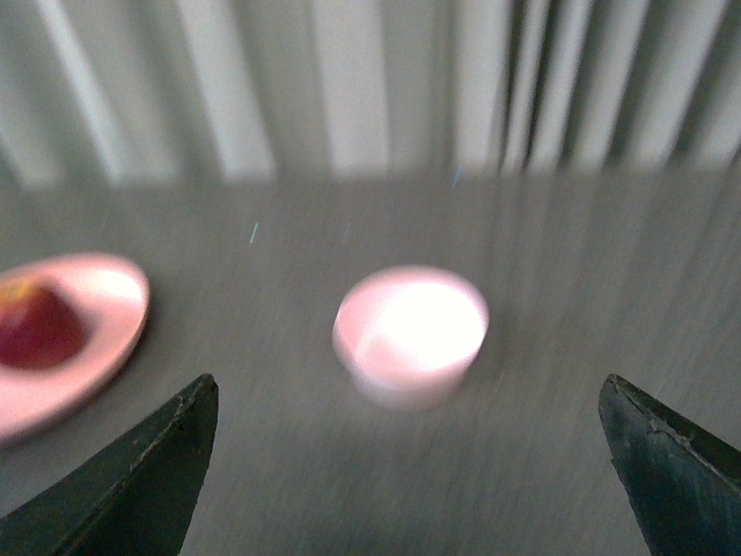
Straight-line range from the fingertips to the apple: 15.7 inches.
